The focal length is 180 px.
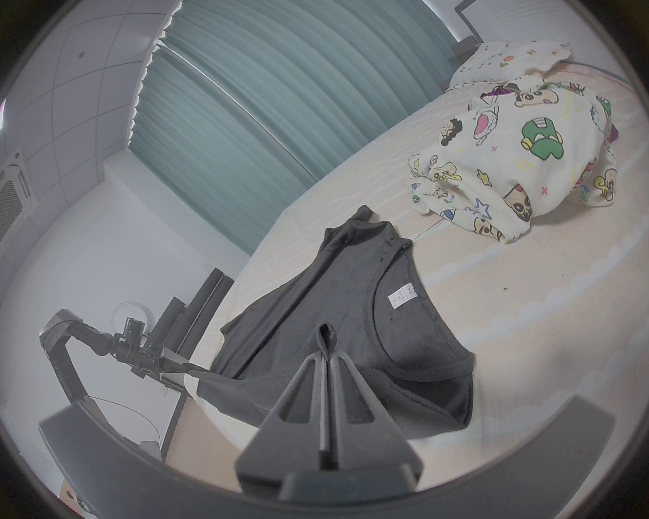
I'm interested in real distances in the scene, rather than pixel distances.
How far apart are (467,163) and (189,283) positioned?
258.7cm

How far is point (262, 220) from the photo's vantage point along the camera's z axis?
83.46 inches

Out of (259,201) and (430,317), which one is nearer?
(430,317)

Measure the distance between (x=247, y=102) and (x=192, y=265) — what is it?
1.96 m

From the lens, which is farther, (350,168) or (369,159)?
(350,168)

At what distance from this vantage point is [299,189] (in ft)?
5.71

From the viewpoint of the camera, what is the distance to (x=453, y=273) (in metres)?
0.17

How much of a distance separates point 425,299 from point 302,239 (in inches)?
18.86

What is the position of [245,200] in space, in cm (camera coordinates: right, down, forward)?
(-92.7, -69.6, 194.8)

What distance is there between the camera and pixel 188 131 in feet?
4.51

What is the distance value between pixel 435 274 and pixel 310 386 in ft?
0.60

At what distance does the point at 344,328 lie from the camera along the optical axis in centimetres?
22.2

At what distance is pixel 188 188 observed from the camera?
1.90 metres

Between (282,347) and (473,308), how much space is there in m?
0.28

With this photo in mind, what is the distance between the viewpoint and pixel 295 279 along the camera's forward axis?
1.349 ft

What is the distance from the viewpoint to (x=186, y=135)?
1.40 metres

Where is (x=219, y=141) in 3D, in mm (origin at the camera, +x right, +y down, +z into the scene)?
(-1069, -1211, 1459)

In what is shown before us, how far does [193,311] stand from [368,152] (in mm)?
2343

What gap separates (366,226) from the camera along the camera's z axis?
304mm

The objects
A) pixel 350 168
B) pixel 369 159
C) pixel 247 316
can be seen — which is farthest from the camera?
pixel 350 168

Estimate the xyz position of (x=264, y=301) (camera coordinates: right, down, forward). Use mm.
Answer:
(-162, 115, 465)

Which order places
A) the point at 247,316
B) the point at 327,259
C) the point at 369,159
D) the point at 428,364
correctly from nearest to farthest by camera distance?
1. the point at 428,364
2. the point at 327,259
3. the point at 247,316
4. the point at 369,159
